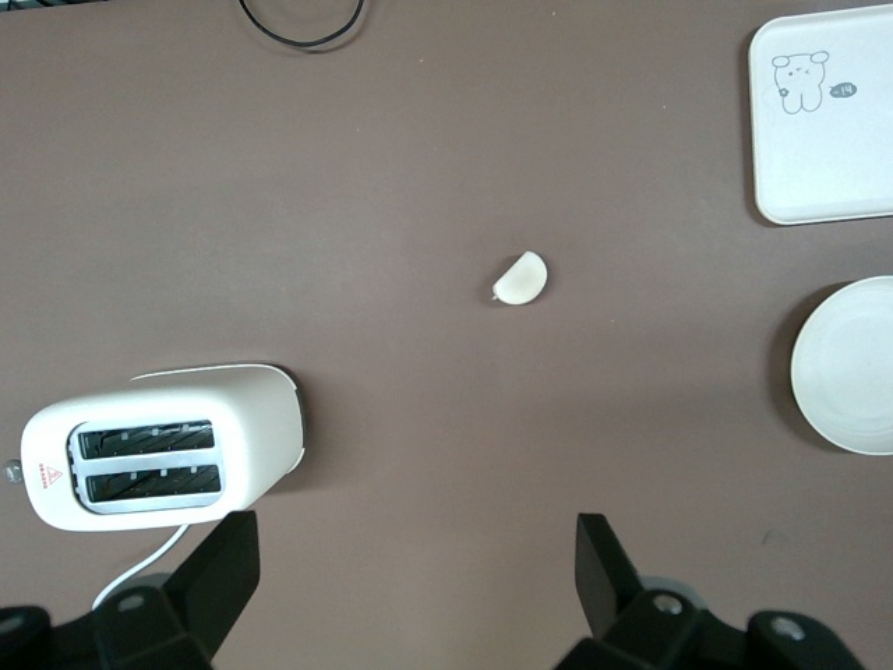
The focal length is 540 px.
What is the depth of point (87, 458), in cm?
50.4
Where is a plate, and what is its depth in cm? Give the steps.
Position in the image: (842, 363)
Endpoints: (842, 289), (842, 447)
Span in pixels = 447 - 289 = 158 px
True span ~ 17.7 cm
Depth = focal length * true span / span in pixels = 540 * 17.7 / 158 = 60.5 cm
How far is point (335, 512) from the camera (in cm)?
64.8
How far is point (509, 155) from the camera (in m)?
0.607
